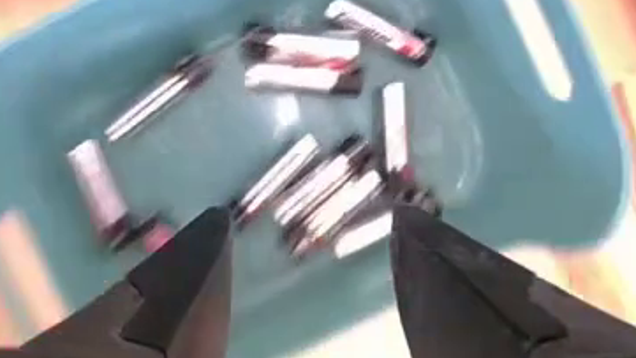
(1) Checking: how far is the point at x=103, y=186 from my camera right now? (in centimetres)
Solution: about 24.1 centimetres
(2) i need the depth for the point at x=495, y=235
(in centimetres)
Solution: about 23.9 centimetres
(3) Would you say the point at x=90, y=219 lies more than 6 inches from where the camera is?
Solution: yes
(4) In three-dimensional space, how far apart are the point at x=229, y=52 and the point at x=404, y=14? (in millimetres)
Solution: about 79 millimetres
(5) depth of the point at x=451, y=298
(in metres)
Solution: about 0.081 metres
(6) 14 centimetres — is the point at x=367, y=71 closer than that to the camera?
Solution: no
